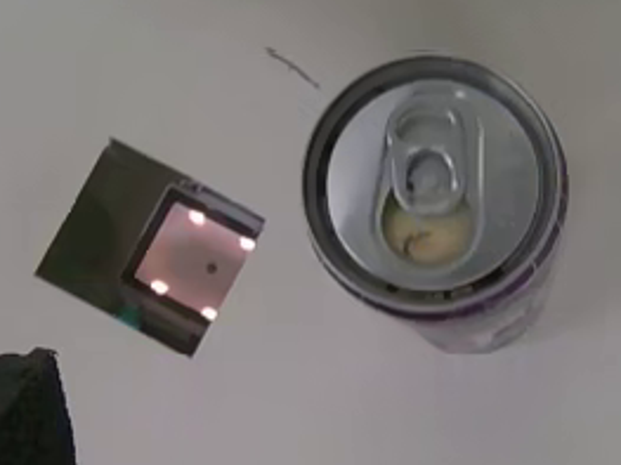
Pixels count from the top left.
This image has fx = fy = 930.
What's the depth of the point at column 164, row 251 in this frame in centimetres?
36.0 cm

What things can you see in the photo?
A drink can, a dark shiny square with bright spots on it, a thin dark mark on the pale surface, and a black shape at the left edge.

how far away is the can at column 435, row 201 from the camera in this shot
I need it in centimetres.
19.9 cm

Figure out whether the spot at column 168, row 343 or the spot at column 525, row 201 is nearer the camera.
the spot at column 525, row 201

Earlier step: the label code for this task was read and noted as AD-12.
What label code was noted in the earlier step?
The label code noted was AD-12.

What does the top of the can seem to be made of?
The top of the can seems to be made of silvery metal.

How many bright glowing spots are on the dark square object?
Four bright spots.

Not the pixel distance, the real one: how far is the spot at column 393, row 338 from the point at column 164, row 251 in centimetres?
9.2 cm

